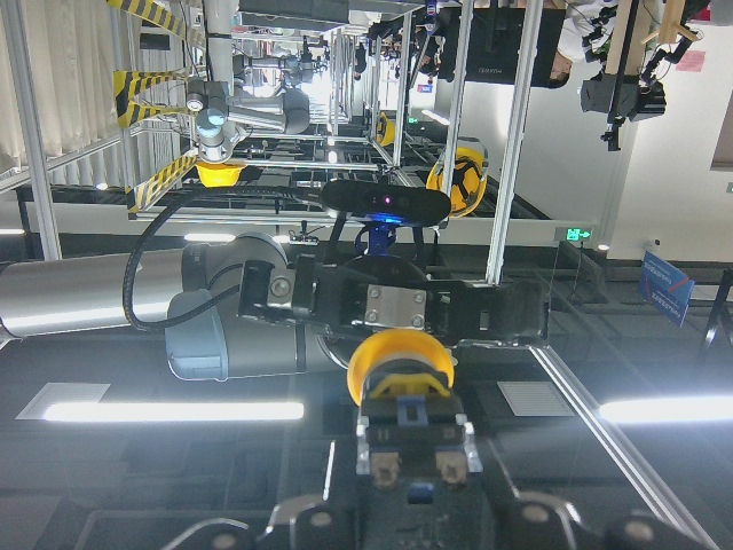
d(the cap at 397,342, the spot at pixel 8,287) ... 18 in.
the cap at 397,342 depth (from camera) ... 7 in.
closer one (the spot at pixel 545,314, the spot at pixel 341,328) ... The spot at pixel 545,314.
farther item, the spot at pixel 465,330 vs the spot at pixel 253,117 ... The spot at pixel 253,117.
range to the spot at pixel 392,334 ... 8 in.
